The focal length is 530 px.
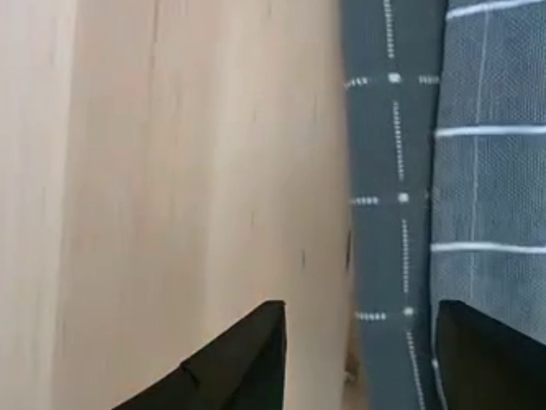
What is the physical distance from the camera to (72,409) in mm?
155

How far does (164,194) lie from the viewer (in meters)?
0.155

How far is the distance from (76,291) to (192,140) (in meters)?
0.055

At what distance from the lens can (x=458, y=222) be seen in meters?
0.134

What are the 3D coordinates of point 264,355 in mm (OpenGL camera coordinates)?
(-1, -23, -80)

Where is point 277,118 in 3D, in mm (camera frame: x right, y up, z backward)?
(2, 24, -154)

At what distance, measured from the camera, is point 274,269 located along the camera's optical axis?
154 mm

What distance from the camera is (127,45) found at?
0.510 ft

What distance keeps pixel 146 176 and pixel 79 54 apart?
39 mm

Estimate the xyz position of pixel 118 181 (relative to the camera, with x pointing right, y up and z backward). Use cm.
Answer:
(-4.4, 0.7, -15.5)

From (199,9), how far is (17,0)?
0.052 metres

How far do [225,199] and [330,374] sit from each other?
60 mm

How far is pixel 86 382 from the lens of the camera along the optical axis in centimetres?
15.5

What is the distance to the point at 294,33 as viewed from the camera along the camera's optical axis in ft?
0.505

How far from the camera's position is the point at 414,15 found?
141mm

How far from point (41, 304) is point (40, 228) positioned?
2.2 centimetres

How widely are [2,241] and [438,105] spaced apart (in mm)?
128

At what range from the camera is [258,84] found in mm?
154
